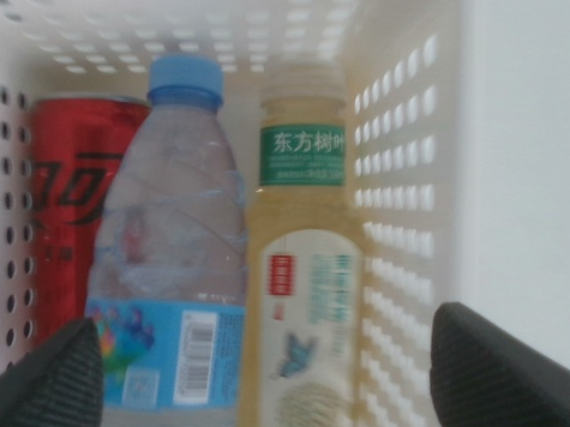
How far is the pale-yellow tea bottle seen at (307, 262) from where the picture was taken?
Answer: Approx. 22.8 cm
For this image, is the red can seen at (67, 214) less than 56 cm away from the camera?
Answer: Yes
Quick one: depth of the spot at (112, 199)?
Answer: Approx. 20.9 cm
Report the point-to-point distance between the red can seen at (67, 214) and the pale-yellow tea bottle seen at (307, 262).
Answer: Approx. 10.8 cm
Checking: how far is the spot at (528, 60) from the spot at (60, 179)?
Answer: Approx. 24.7 cm
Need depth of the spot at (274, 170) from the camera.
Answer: Approx. 24.2 cm
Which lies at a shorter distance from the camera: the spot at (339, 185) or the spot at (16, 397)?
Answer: The spot at (16, 397)
